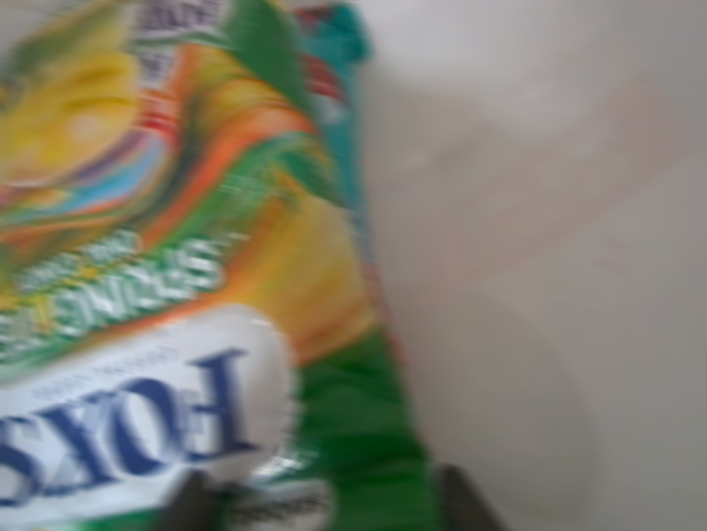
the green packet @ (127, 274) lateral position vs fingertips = Left 1.7 in.
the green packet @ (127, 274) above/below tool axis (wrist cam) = Up 1.2 in.
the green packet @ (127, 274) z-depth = 4.2 in.
